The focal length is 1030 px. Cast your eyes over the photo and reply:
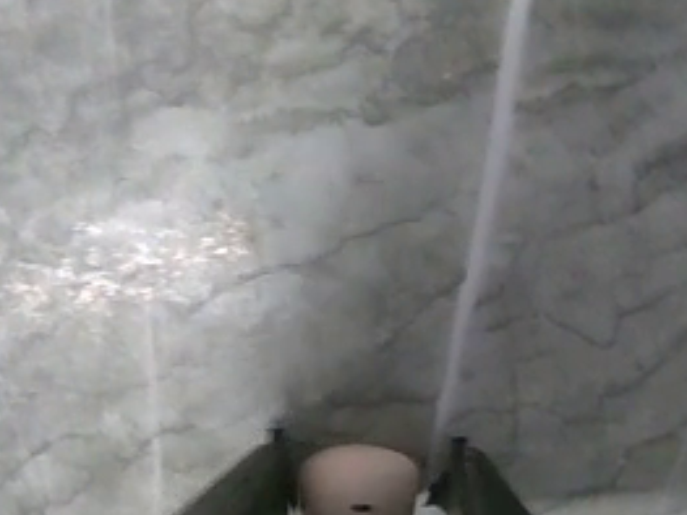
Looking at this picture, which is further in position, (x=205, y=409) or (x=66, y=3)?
(x=205, y=409)

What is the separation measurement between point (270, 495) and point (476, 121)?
0.172 feet

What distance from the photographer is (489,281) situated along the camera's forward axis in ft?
0.442

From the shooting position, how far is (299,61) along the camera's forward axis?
12.6 centimetres

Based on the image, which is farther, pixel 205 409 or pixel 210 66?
pixel 205 409

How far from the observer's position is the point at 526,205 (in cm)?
13.0

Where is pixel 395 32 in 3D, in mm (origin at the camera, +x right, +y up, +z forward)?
(6, 26, 123)

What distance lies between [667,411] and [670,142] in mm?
39

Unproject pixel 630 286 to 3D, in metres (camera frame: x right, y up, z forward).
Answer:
(0.038, -0.004, 0.133)

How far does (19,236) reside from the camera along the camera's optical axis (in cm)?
14.0

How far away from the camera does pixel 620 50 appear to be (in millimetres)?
121

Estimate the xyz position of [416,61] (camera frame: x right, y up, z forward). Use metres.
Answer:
(0.009, 0.023, 0.124)

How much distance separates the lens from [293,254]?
0.137 meters

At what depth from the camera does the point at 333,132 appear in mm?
129

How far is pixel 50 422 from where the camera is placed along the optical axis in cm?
15.2

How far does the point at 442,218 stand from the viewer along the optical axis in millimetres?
132

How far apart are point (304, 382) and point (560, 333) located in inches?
1.43

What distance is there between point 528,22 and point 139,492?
89mm

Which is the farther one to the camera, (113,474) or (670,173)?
(113,474)
